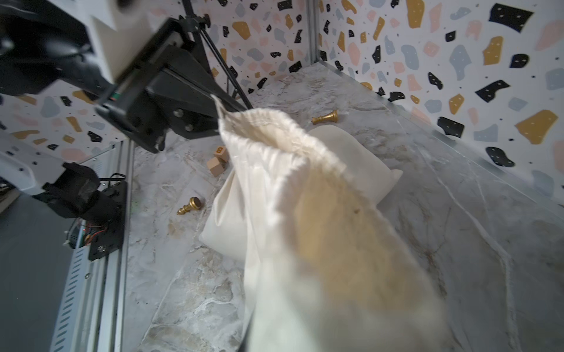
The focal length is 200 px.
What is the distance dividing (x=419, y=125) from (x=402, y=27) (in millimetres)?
211

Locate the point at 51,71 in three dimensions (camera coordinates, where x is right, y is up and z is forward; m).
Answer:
(-0.207, 0.088, 0.180)

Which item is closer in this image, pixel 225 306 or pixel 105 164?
pixel 225 306

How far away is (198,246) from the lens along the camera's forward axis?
1.308ft

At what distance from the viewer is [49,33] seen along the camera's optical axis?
0.526 feet

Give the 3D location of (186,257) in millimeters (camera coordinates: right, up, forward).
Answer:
(-181, -152, 390)

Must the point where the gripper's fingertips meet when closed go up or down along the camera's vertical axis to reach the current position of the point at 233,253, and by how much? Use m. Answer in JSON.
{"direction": "down", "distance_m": 0.067}

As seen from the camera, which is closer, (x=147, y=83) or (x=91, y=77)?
(x=147, y=83)

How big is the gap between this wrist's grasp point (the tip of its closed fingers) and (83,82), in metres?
0.239

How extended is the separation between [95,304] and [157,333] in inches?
5.99

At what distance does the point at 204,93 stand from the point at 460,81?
491 mm

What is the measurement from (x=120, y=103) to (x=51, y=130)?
0.726 m

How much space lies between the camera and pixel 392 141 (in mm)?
451

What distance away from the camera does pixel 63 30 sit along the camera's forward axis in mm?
157

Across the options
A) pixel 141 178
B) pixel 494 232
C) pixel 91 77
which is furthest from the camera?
pixel 141 178

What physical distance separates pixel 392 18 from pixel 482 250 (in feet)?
1.542

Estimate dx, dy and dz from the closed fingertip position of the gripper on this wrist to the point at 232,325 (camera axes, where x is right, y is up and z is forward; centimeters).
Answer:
(-7.1, -16.9, 21.3)

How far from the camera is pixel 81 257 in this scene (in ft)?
1.437

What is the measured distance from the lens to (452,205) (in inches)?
13.56

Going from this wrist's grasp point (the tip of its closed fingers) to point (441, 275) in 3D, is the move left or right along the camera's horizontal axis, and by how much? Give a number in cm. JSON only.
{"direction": "right", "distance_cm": 24.2}

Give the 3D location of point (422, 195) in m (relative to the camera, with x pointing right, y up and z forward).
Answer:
(0.269, -0.035, 0.365)

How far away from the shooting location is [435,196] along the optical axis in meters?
0.360

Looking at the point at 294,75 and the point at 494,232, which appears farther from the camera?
the point at 294,75

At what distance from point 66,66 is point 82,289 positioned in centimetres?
42.5

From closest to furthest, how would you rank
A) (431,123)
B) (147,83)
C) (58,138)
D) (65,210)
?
(147,83) → (65,210) → (431,123) → (58,138)

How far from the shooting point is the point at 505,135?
0.360 metres

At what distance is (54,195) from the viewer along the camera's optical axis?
360 millimetres
